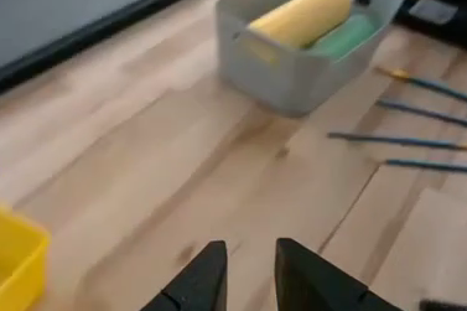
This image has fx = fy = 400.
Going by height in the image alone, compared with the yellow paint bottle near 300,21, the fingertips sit lower.
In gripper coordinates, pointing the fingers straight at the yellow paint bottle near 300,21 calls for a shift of 3 inches right and 3 inches up.
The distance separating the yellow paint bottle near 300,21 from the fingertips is 15 inches.
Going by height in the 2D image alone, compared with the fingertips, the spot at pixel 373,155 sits higher.
